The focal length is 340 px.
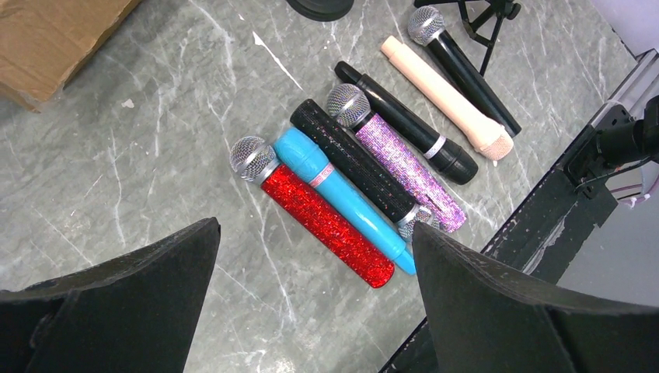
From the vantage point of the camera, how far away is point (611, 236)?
0.54 m

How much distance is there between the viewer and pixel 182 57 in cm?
40.9

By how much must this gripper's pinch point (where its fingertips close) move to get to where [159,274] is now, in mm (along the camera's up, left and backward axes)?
(-8, 43, 52)

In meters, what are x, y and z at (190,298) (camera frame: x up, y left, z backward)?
(-0.039, 0.049, -0.119)

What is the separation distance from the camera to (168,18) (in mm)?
413

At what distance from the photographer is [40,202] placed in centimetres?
34.2

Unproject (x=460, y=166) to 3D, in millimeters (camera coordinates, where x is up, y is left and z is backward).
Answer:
(29, -176, -447)

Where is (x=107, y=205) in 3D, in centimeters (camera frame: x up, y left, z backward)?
(-1.8, 23.8, -35.8)

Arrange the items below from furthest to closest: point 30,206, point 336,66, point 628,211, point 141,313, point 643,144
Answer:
point 628,211
point 643,144
point 336,66
point 30,206
point 141,313

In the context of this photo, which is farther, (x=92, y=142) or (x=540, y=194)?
(x=540, y=194)

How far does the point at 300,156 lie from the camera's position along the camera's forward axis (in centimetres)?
38.5

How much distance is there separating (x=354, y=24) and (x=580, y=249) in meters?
0.49

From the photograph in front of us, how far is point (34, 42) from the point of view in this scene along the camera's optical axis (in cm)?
26.9

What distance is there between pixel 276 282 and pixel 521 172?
40.8 cm

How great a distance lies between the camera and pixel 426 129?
445 millimetres

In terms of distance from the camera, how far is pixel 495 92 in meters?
0.54

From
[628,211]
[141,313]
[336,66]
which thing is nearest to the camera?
[141,313]

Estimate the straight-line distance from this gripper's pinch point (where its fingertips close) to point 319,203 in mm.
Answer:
241

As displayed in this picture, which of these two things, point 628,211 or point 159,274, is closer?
point 159,274

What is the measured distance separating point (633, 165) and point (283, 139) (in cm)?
60.5

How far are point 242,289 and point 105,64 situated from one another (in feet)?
0.99

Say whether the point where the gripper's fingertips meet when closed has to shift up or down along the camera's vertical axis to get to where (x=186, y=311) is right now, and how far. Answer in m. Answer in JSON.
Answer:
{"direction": "down", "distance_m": 0.025}

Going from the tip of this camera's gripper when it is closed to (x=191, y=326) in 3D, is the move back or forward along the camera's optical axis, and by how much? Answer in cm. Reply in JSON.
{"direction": "back", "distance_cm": 2.8}

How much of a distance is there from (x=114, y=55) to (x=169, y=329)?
40.1 centimetres

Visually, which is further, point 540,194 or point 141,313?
point 540,194

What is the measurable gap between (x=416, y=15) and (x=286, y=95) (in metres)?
0.23

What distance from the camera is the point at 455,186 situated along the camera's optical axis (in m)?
0.48
